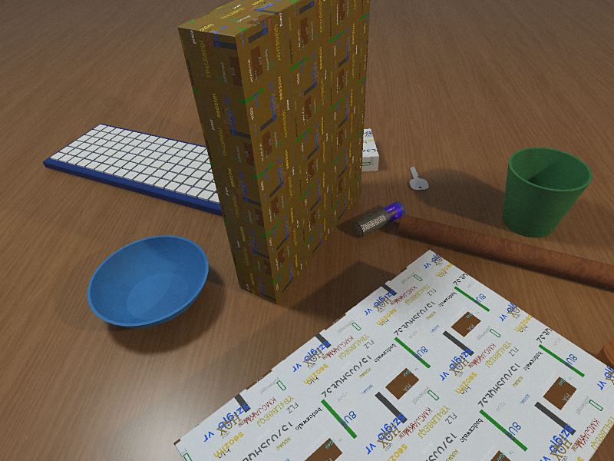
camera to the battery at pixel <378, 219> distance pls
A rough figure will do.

540 millimeters

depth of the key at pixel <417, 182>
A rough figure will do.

617 millimeters

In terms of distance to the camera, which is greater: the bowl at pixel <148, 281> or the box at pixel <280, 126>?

the bowl

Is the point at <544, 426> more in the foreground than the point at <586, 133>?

yes

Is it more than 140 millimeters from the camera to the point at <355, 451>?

yes

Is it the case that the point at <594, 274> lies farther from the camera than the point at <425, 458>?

yes

